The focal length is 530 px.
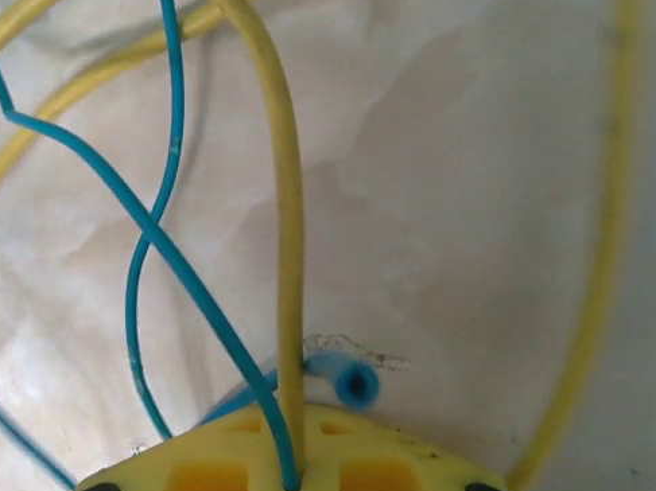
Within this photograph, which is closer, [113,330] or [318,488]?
[318,488]

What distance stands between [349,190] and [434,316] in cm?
2.2

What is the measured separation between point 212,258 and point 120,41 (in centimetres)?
3.8

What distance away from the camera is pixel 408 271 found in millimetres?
78

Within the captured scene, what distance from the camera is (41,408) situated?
115 millimetres

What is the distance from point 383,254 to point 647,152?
35mm

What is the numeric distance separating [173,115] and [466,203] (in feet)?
0.15

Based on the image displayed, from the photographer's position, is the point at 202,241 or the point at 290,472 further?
the point at 202,241

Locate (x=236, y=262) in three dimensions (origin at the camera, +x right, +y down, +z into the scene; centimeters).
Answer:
(-1.5, 0.3, 8.7)

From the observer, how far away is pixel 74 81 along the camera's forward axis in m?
0.09

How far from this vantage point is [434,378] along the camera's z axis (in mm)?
82

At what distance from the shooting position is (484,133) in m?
0.07

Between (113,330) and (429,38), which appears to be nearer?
(429,38)

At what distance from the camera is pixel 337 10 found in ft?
0.23

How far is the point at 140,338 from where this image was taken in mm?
99

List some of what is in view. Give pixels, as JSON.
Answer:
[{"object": "thin blue cable", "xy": [229, 335]}, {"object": "yellow cable", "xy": [290, 248]}]

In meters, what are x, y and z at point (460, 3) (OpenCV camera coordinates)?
(0.016, -0.030, 0.065)

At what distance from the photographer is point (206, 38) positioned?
0.252 ft
